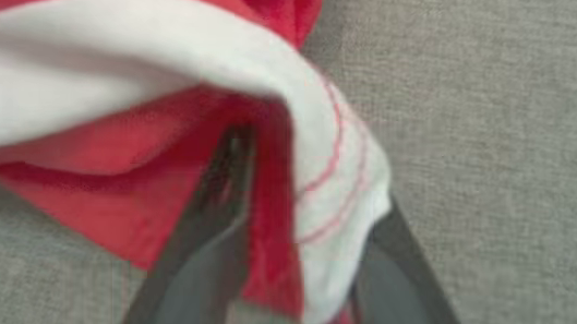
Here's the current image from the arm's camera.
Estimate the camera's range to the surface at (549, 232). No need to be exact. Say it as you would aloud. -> thirteen centimetres
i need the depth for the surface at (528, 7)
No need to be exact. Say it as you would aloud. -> fifteen centimetres
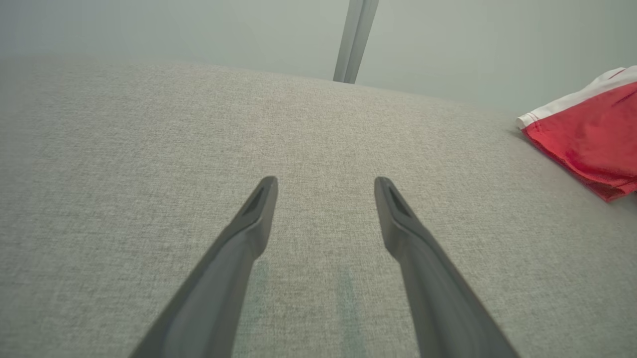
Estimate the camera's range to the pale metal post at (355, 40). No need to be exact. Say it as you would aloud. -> sixty-four centimetres
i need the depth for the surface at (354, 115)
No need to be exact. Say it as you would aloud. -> twenty-seven centimetres
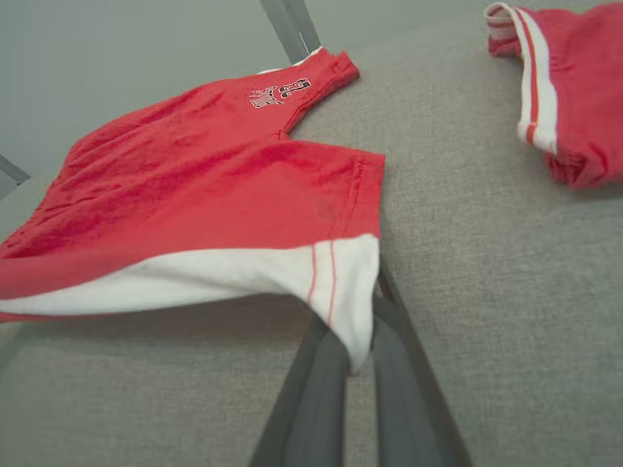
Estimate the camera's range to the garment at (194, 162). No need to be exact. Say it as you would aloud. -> twenty-three centimetres
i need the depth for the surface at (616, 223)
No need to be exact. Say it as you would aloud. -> twelve centimetres
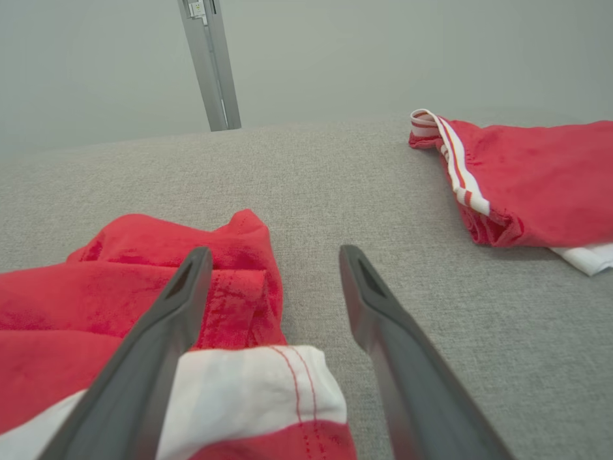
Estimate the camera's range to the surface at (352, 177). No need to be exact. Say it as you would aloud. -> twenty-eight centimetres
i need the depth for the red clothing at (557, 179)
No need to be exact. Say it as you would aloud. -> twenty-three centimetres
